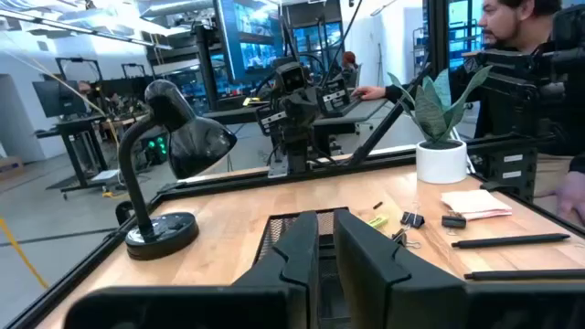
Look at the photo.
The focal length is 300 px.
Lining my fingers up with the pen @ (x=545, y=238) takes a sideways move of 0.317 m to the right.
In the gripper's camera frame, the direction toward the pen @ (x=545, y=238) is down.
